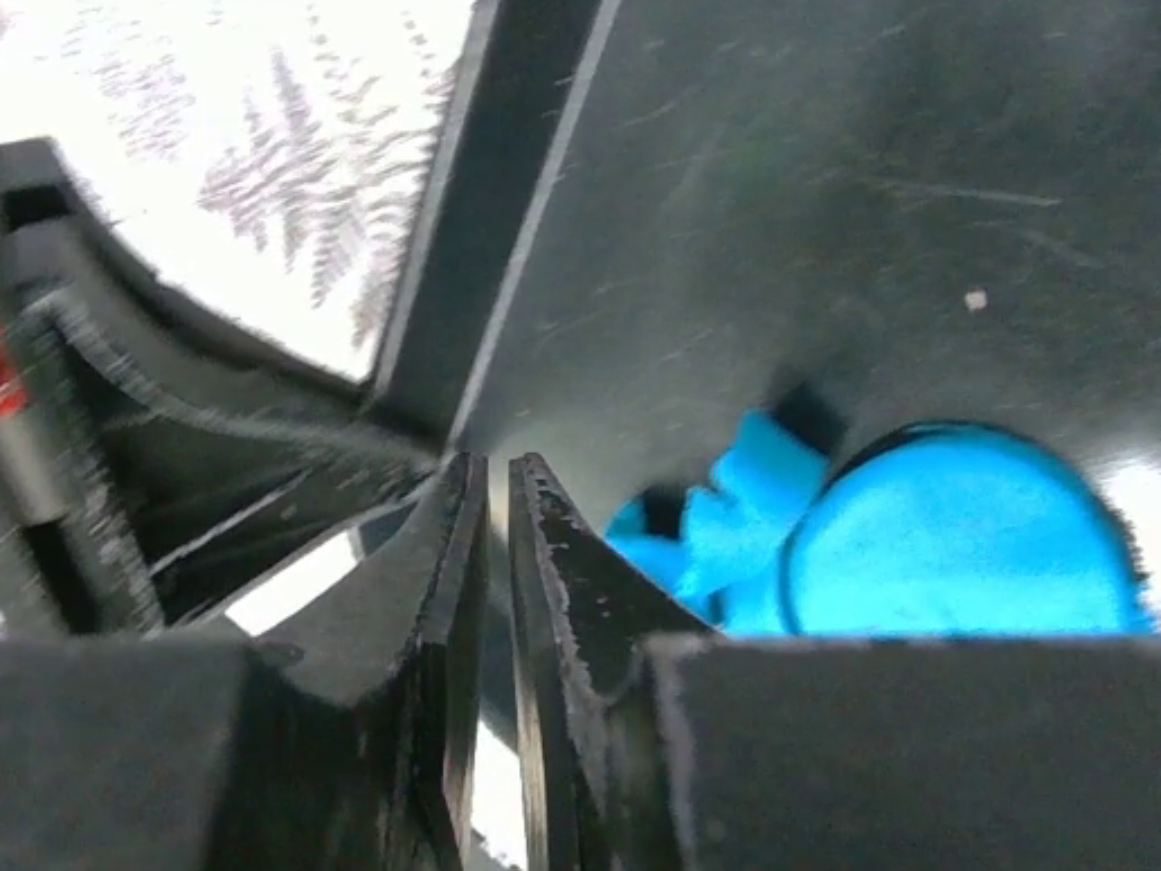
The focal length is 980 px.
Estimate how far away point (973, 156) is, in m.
0.165
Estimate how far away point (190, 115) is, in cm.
30.2
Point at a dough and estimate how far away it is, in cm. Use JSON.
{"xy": [943, 552], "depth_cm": 17.8}
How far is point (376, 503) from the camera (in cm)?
25.1
